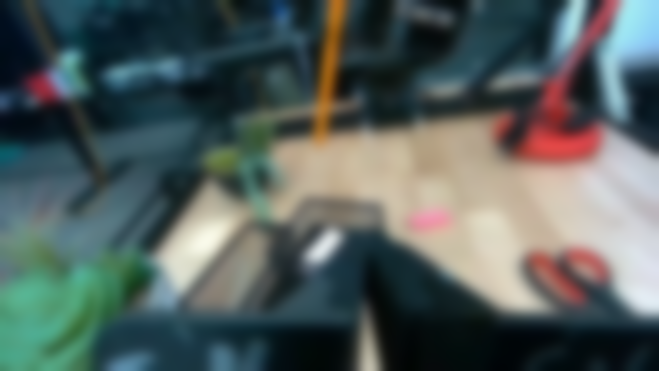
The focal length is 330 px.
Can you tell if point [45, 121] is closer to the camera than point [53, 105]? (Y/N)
N.
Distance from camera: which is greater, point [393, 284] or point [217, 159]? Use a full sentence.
In terms of distance to the camera, between point [393, 284] and point [217, 159] the larger belongs to point [217, 159].
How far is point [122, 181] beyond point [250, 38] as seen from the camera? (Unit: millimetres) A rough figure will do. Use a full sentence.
The depth of point [122, 181] exceeds that of point [250, 38] by 1524 mm.
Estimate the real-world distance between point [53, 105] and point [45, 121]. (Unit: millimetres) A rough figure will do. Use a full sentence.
The distance from point [53, 105] to point [45, 121] is 2045 mm.
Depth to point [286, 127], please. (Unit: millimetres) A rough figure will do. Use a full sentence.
Point [286, 127] appears at a camera distance of 740 mm.
